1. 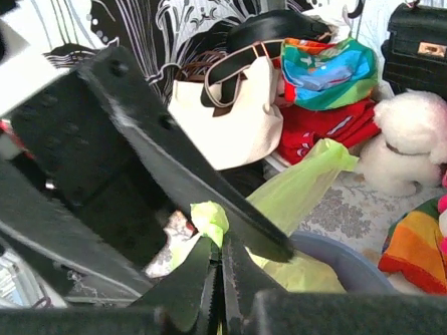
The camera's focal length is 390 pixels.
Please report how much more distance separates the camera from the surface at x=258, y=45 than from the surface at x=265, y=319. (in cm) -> Around 75.9 centimeters
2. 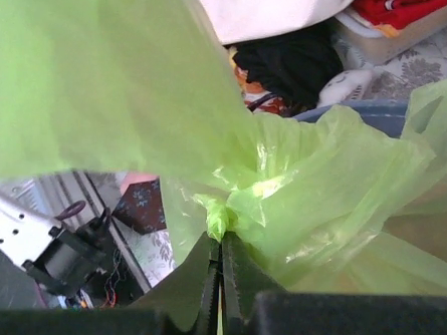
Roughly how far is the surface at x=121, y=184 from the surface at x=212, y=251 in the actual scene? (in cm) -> Around 57.7 centimeters
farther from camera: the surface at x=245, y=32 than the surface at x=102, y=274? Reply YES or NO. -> YES
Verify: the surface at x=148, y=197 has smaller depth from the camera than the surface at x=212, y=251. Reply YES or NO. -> NO
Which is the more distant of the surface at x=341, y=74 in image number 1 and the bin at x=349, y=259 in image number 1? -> The surface at x=341, y=74 in image number 1
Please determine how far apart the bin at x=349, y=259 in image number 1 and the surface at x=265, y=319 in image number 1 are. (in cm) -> Around 41.4 centimeters
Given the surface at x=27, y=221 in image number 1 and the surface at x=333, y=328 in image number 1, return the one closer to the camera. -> The surface at x=333, y=328 in image number 1
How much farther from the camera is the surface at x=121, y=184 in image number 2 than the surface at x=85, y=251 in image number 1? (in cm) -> 53.3 centimeters
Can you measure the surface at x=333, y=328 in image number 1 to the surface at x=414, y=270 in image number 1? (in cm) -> Around 65.8 centimeters
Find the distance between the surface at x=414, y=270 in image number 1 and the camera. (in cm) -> Around 60.5 centimeters
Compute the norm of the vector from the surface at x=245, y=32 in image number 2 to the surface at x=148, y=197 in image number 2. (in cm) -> Around 30.5 centimeters
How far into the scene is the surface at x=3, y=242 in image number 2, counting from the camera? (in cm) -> Around 43.1 centimeters
